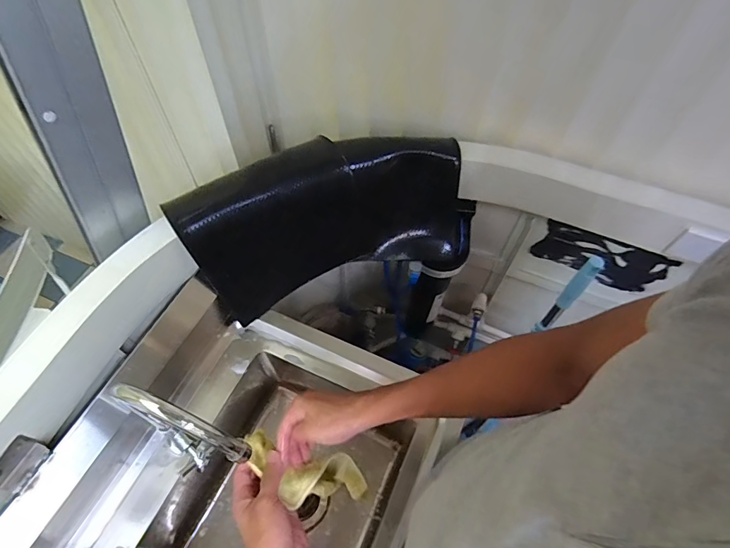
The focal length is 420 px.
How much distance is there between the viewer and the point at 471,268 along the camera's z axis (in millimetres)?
1028

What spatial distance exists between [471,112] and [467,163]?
0.127 meters

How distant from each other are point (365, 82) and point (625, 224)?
1.763 ft

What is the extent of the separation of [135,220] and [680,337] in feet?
2.246

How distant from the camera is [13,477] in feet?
1.708

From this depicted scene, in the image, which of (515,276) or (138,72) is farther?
(515,276)

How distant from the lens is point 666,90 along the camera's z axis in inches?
24.83

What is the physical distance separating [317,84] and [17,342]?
3.379 ft

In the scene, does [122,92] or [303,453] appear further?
[122,92]

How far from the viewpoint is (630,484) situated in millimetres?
204

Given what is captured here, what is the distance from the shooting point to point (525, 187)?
73.4 centimetres

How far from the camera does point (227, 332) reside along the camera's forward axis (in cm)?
75.6

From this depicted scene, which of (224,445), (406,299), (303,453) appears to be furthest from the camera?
(406,299)

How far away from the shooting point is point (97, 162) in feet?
1.809

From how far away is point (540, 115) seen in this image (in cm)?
71.4

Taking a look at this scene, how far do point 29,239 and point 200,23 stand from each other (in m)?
0.611

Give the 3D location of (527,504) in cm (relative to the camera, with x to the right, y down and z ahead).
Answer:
(9.7, 13.8, 25.2)

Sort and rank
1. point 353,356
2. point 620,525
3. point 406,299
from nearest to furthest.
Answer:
point 620,525 → point 353,356 → point 406,299

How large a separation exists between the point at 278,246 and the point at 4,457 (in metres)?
0.452

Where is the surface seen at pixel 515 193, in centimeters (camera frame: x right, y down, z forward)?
(26.9, -14.4, 75.5)

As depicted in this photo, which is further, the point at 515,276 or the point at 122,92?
the point at 515,276

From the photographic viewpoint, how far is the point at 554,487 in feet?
0.786

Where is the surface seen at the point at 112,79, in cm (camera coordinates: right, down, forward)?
(-48.3, -37.2, 80.7)
